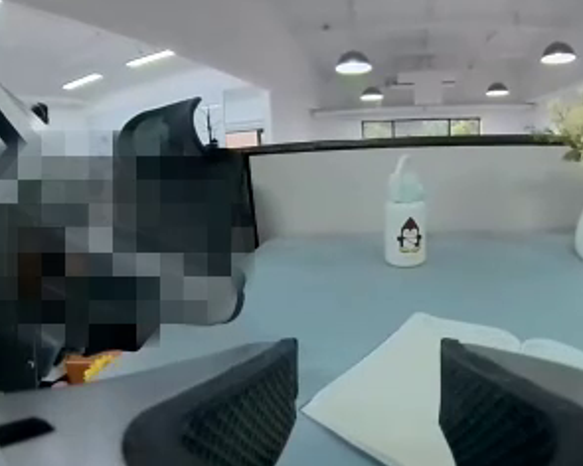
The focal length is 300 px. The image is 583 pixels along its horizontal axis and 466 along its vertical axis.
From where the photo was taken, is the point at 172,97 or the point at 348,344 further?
the point at 172,97

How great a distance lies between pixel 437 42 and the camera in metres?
4.251

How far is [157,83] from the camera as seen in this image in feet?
15.936

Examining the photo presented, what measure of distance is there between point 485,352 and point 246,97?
18.052ft

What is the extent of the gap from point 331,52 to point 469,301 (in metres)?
5.721

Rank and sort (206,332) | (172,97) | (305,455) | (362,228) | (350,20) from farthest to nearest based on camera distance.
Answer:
1. (172,97)
2. (350,20)
3. (362,228)
4. (206,332)
5. (305,455)

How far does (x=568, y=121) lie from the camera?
0.358 metres

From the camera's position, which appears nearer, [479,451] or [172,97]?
[479,451]

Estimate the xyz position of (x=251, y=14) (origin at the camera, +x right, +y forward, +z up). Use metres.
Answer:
(-0.698, 3.610, 3.001)

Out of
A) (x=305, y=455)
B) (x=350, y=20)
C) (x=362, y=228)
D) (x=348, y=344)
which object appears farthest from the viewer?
(x=350, y=20)

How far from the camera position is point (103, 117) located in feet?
17.558

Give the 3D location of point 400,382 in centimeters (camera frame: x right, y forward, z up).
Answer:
(10.2, 27.5, -15.4)

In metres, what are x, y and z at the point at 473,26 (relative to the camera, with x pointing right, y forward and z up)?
(2.878, 3.609, 3.452)

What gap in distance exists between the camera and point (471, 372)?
0.078 metres

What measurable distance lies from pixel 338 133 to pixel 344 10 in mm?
2575

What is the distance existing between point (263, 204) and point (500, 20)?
208.70 inches

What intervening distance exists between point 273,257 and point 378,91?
5.840 meters

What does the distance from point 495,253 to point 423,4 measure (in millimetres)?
4701

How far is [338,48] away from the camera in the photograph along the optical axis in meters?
4.765

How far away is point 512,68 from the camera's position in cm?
433.5

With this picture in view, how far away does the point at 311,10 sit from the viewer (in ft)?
12.570

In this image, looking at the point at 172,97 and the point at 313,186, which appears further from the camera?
the point at 172,97

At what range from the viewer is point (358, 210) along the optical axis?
764mm
